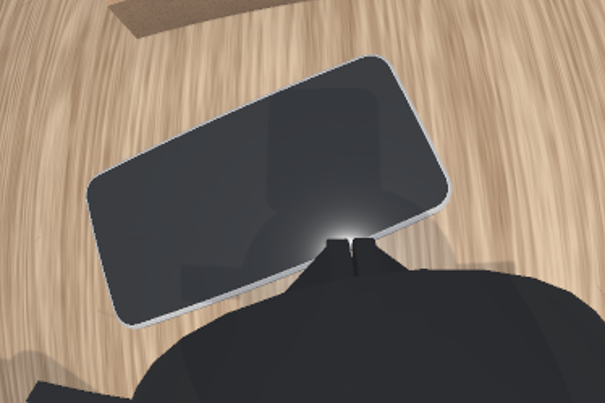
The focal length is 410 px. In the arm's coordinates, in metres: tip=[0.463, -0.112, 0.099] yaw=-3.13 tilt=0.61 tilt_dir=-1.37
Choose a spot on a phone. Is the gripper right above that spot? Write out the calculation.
Phone: pixel (262, 191)
Where the gripper would land if it went straight down: (356, 257)
Error right in the image ≈ -0.038 m
Error up in the image ≈ 0.027 m
Image right, in the arm's axes = (cos(yaw), sin(yaw)) = (cos(-3.13), sin(-3.13)) = (-1.000, -0.012)
Image up, in the arm's axes = (-sin(yaw), cos(yaw)) = (0.012, -1.000)
Move = error right * image right + error up * image up = -0.038 * (-1.000, -0.012) + 0.027 * (0.012, -1.000) = (0.038, -0.027) m
Goal = tip + move = (0.463, -0.112) + (0.038, -0.027) = (0.501, -0.139) m
Length of the move = sqrt(0.038^2 + (-0.027)^2) = 0.047 m
Lined up (within 0.02 m)? 0.047 >= 0.02, so no
